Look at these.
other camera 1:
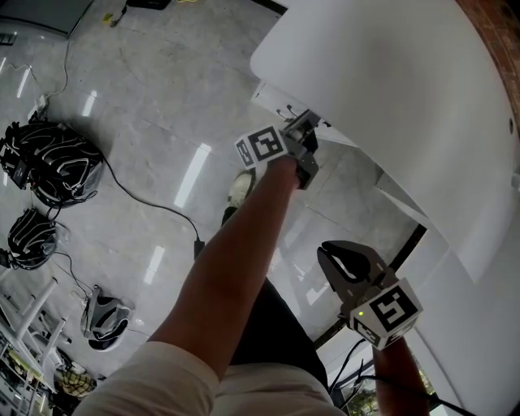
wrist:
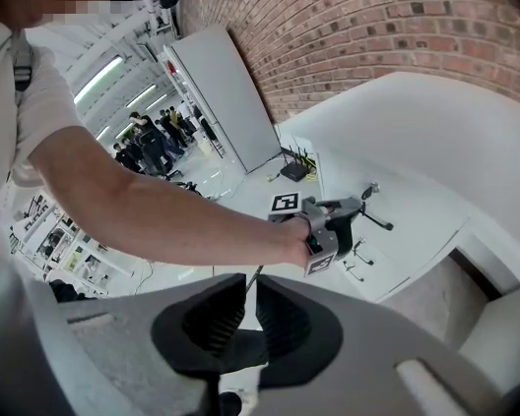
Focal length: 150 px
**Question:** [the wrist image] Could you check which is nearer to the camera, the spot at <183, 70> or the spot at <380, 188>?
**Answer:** The spot at <380, 188> is in front.

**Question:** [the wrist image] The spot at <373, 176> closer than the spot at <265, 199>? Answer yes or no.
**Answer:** yes

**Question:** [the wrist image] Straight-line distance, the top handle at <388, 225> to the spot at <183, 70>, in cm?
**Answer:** Just about 166.1 cm.

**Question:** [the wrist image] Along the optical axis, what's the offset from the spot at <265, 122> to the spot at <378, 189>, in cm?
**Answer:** Looks like -125.2 cm.

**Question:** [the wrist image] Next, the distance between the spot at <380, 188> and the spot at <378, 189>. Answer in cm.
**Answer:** Looks like 0.6 cm.

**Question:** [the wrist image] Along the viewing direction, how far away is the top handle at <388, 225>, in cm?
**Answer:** 24.3 cm from the camera.

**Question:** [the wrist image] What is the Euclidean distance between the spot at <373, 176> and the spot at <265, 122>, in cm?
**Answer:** About 154.3 cm apart.

